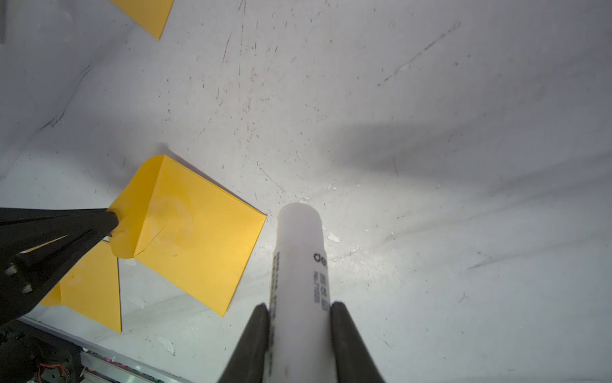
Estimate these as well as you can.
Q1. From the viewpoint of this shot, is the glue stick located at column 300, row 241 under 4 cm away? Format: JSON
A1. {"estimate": false}

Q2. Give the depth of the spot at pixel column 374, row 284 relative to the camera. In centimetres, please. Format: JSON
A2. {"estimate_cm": 18.4}

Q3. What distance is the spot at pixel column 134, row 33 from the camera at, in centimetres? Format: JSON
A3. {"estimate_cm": 19.8}

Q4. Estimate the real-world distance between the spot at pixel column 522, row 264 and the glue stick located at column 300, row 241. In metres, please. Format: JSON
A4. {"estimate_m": 0.156}

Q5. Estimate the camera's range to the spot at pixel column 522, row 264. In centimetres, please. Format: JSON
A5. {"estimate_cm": 15.5}

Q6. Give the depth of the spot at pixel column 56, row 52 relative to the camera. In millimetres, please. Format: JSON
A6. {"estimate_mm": 227}

